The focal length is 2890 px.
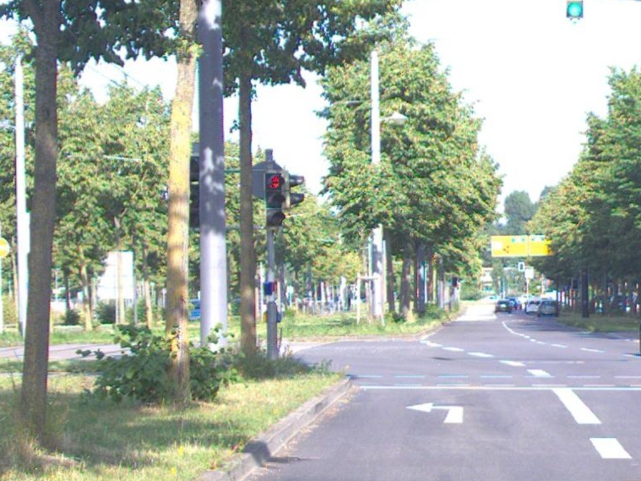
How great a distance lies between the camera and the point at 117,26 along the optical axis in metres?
20.0

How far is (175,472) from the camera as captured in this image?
1981 cm

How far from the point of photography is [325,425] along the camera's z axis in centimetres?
2812

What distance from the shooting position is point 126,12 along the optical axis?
2147 cm

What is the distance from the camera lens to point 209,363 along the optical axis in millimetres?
30698

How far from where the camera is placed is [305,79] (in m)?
42.1

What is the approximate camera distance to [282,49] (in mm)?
37674

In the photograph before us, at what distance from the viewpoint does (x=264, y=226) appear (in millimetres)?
40370

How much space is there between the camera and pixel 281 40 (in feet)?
124
